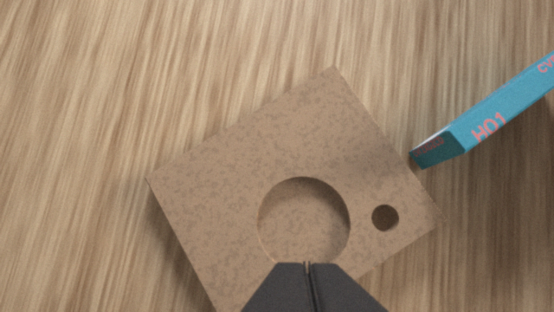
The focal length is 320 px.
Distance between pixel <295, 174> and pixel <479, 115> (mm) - 67 mm
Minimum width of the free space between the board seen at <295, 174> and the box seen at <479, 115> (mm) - 7 mm
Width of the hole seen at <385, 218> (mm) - 11 mm
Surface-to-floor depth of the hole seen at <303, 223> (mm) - 5 mm
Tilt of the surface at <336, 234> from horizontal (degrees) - 0°
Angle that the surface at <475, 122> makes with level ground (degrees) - 0°
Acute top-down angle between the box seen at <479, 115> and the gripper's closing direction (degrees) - 36°
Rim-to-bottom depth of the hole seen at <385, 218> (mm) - 7 mm
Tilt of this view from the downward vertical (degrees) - 12°
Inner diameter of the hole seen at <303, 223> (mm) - 37 mm
